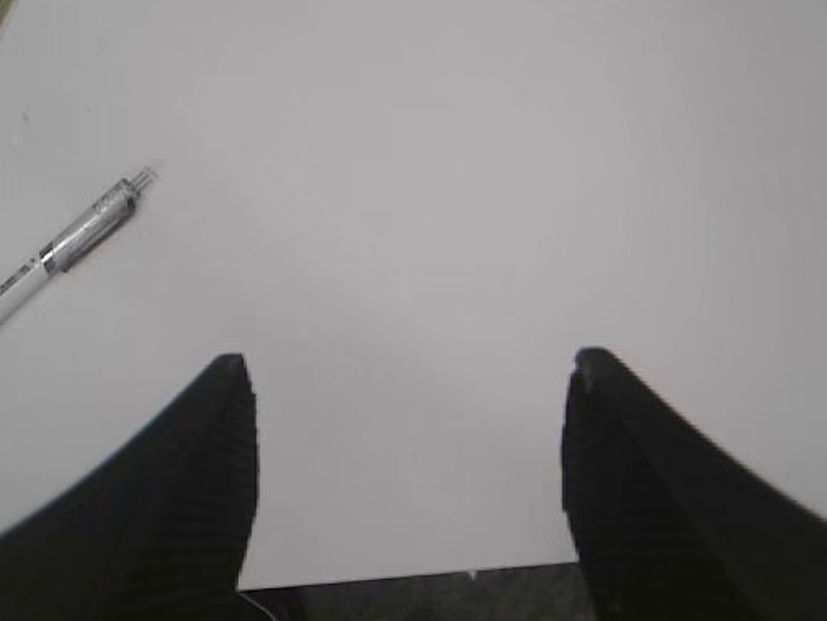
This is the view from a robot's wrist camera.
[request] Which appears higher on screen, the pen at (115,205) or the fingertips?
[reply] In the photo, the pen at (115,205) appears higher than the fingertips.
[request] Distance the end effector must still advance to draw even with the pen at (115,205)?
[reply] 0.245 m along the approach axis.
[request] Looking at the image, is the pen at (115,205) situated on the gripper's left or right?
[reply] That's left.
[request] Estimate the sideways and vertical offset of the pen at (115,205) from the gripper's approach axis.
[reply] It's 0.131 m left and 0.081 m down in the gripper's frame.
